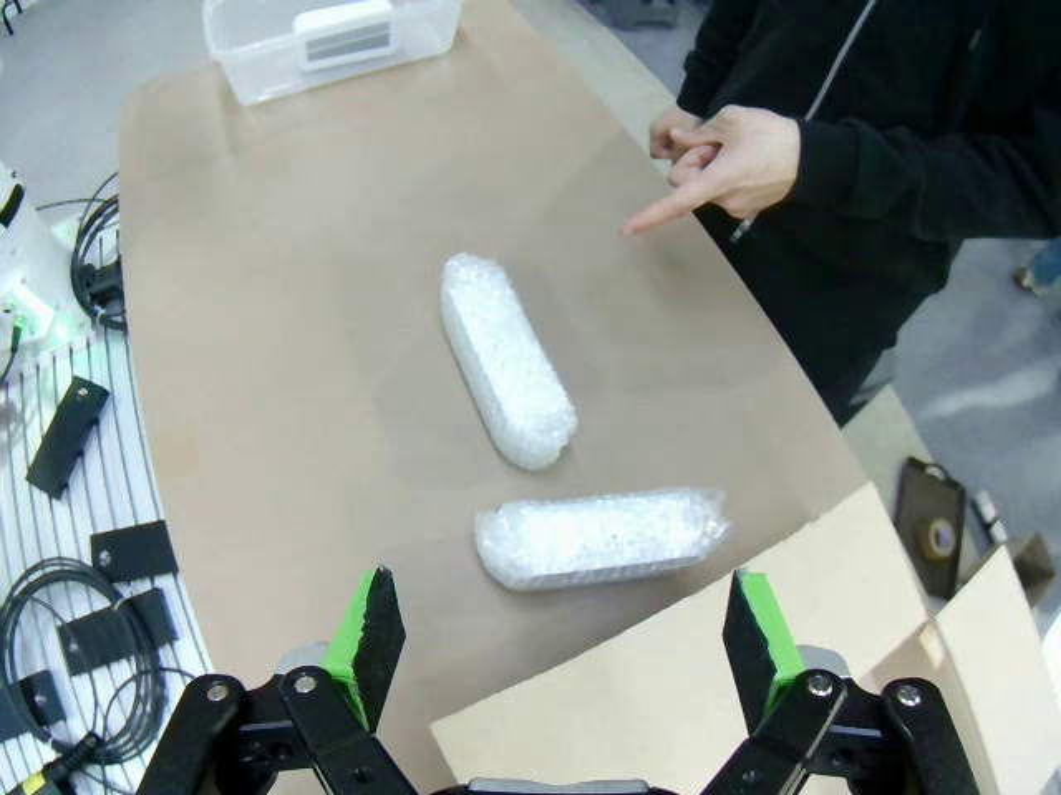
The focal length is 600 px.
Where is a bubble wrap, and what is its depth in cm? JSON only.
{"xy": [518, 390], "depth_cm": 43.3}
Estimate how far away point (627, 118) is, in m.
1.91
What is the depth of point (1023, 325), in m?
1.87
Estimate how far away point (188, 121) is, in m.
0.61
